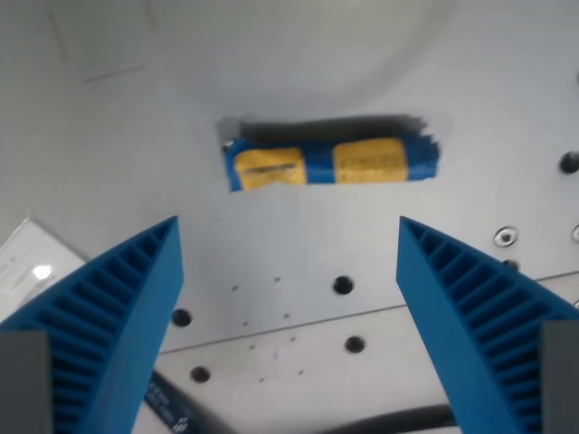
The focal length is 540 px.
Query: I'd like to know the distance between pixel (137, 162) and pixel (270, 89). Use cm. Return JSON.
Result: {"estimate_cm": 11.6}
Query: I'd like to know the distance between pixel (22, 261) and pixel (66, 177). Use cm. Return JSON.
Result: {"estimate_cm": 8.6}
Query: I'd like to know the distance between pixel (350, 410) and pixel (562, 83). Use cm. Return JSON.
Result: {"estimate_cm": 33.3}
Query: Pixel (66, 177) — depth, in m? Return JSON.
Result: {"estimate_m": 0.420}
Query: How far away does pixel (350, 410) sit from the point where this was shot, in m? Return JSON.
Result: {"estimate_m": 0.517}
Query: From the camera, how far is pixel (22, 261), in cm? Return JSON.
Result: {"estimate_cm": 44.7}
